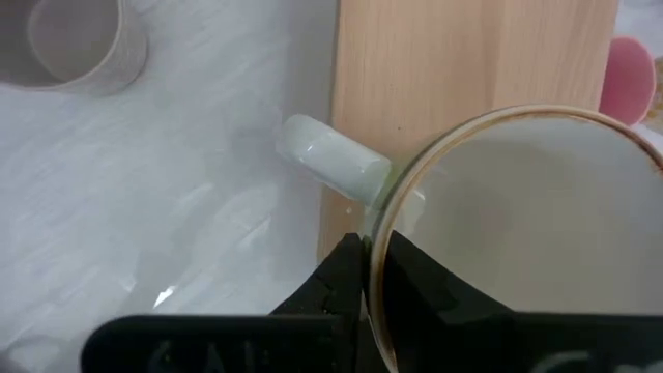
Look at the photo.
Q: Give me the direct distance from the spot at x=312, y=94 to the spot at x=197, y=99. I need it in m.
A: The 3D distance between the spot at x=312, y=94 and the spot at x=197, y=99 comes to 0.106 meters.
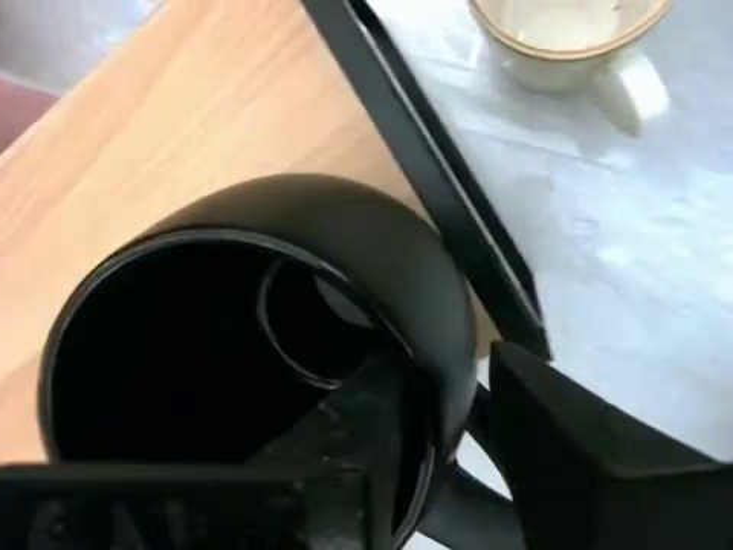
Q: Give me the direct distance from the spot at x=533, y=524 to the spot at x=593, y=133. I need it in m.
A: The 3D distance between the spot at x=533, y=524 and the spot at x=593, y=133 comes to 0.283 meters.
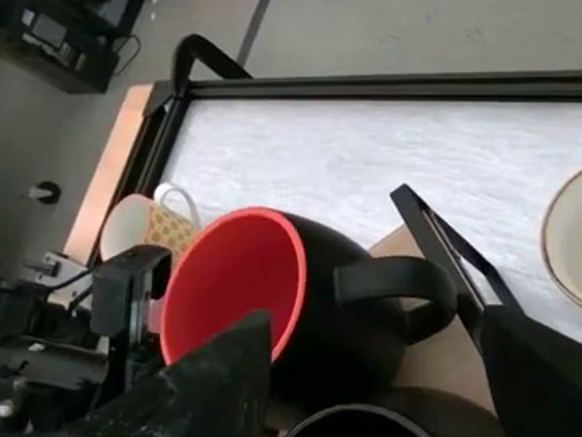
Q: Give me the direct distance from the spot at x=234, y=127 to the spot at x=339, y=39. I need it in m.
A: The 3D distance between the spot at x=234, y=127 and the spot at x=339, y=39 comes to 1.282 meters.
